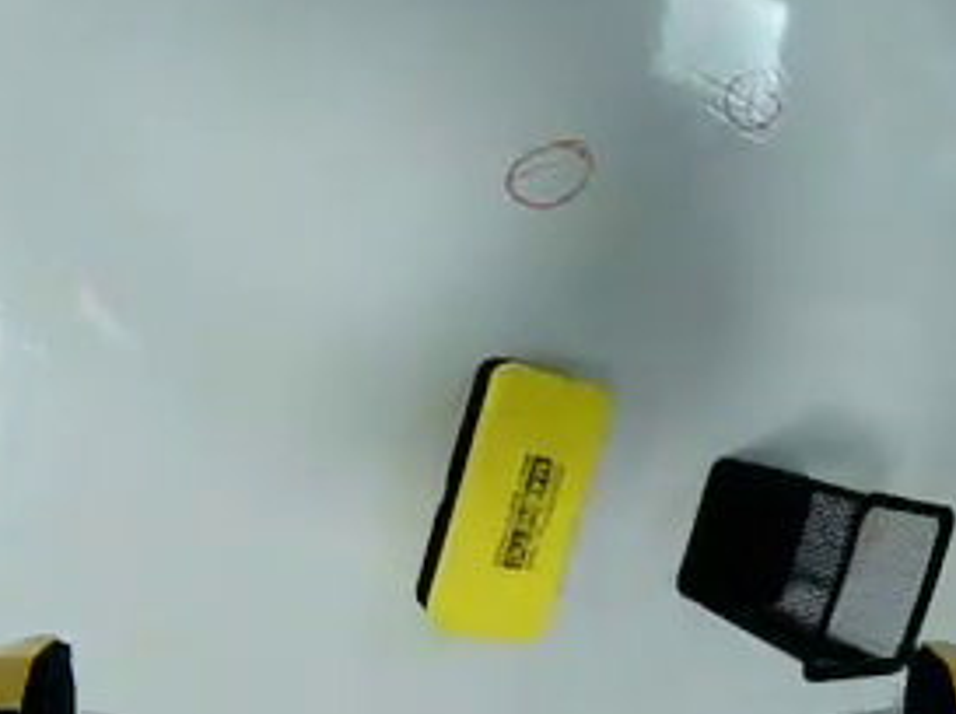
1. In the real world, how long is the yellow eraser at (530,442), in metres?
0.109 m
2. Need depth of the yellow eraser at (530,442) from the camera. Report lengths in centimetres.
27.6 cm
